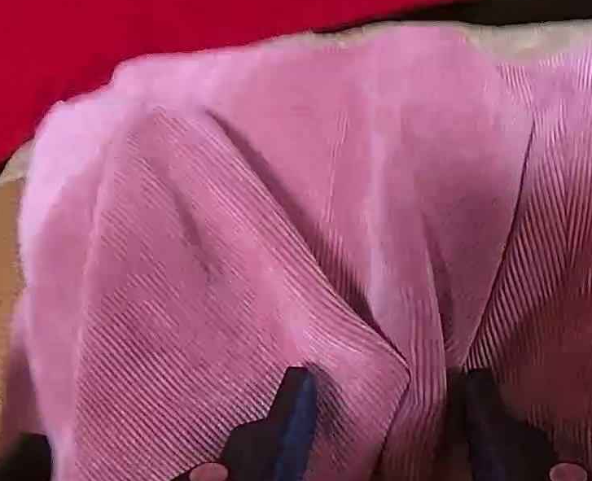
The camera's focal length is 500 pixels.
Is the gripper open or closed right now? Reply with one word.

Open

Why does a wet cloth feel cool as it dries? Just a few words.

Evaporating water carries away heat

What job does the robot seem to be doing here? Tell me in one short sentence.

It seems to be handling a crumpled piece of fabric, perhaps to pick it up or fold it.

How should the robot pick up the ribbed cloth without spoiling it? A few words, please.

Pinch a fold gently, lift slowly

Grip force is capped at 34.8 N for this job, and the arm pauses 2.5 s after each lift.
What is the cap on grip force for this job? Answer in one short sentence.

The grip force is capped at 34.8 N.

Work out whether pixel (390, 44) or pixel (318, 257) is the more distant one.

pixel (390, 44)

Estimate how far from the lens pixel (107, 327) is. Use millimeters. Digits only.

140

